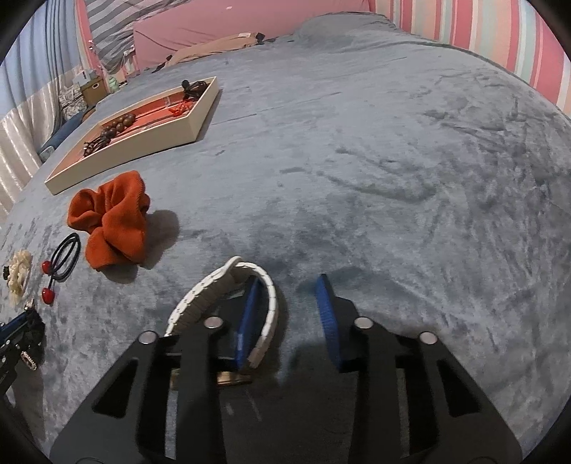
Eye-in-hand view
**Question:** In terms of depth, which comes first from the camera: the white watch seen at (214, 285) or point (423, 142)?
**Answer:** the white watch seen at (214, 285)

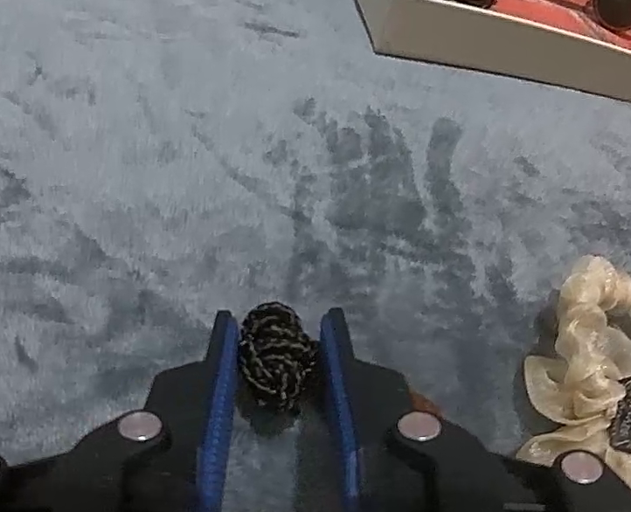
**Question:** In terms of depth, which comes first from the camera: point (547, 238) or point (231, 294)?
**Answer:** point (231, 294)

